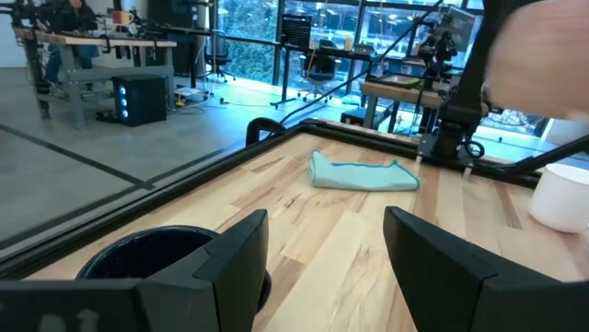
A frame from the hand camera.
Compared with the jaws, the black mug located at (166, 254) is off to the left.
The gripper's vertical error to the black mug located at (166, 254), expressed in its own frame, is 9 cm down.
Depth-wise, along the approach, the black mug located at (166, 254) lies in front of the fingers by 11 cm.
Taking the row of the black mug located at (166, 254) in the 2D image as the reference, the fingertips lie above it.
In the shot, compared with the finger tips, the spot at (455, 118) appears higher.
